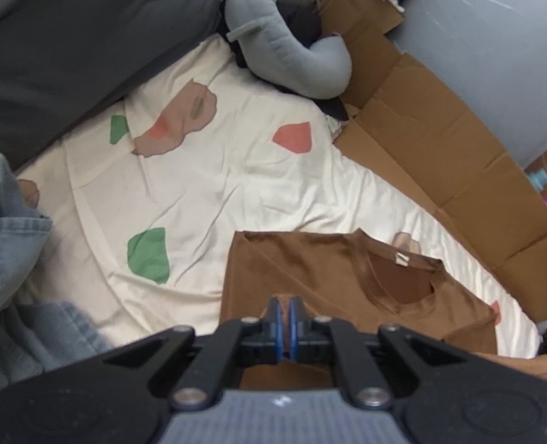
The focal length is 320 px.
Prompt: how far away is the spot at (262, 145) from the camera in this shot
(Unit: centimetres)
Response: 45.6 cm.

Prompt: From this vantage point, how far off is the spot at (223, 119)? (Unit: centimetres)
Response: 44.4 cm.

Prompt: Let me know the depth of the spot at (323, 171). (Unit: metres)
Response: 0.515 m.

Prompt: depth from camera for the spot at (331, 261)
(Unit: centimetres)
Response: 43.4 cm.

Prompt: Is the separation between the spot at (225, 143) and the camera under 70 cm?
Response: Yes.

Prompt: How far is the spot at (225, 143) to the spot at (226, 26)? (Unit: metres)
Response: 0.233 m.

